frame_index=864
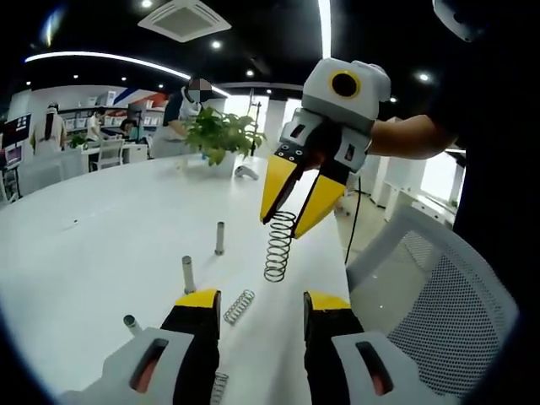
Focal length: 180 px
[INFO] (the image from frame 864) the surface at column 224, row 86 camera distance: 4.48 metres
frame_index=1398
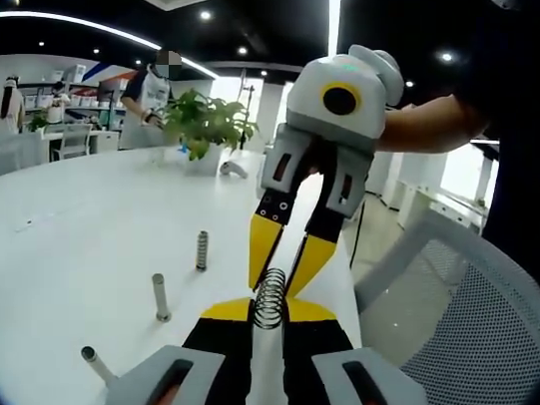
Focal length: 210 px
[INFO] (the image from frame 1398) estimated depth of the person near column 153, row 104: 1.16 metres
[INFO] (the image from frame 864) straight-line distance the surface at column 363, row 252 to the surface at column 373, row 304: 0.11 metres
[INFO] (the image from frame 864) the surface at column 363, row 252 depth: 0.30 metres
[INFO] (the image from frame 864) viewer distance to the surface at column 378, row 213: 3.67 metres
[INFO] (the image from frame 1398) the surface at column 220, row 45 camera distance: 3.66 metres
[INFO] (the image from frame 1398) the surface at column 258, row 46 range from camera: 3.59 metres
